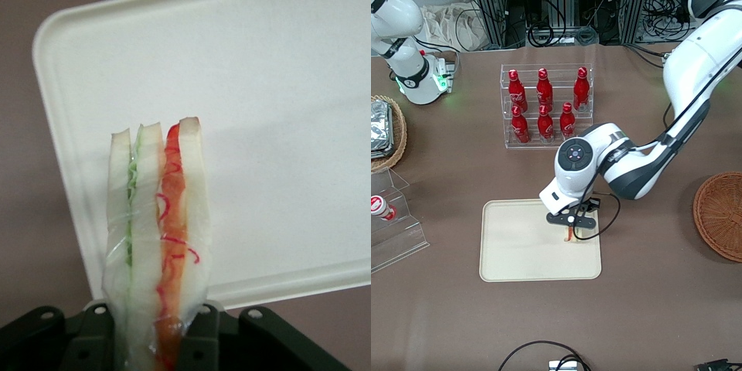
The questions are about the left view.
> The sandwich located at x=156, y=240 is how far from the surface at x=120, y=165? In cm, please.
5.2 cm
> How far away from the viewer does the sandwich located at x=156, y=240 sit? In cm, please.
12.5 cm
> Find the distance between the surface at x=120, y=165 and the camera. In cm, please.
15.8 cm
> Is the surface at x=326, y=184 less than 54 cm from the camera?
Yes
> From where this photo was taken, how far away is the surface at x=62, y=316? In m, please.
0.111 m
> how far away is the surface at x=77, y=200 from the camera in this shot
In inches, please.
10.2 in
